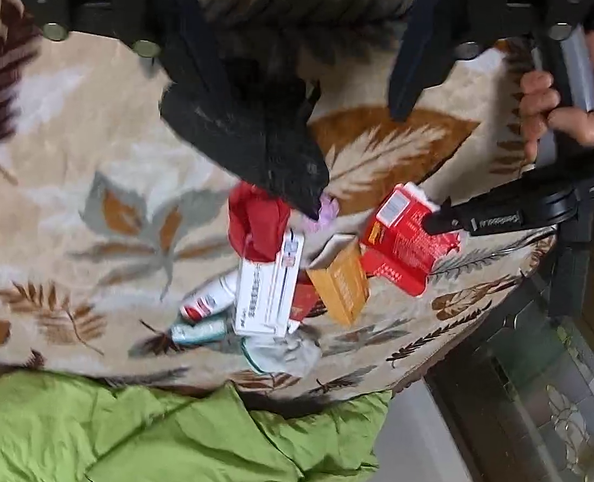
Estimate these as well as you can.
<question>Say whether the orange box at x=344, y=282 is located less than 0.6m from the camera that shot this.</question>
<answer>Yes.</answer>
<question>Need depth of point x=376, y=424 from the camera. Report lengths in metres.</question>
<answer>0.718m.</answer>
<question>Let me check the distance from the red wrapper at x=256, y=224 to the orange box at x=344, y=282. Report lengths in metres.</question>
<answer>0.124m.</answer>
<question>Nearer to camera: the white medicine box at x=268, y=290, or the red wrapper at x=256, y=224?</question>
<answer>The red wrapper.</answer>
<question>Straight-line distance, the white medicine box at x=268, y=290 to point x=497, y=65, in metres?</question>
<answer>0.282m.</answer>
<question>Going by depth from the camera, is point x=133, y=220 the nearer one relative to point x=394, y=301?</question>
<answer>Yes.</answer>
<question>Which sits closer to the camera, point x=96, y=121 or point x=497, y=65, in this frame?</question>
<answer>Point x=96, y=121.</answer>
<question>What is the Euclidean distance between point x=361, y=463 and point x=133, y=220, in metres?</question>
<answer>0.842m.</answer>
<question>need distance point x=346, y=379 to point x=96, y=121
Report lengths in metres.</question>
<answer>0.614m.</answer>
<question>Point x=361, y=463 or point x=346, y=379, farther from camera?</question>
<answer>Point x=361, y=463.</answer>
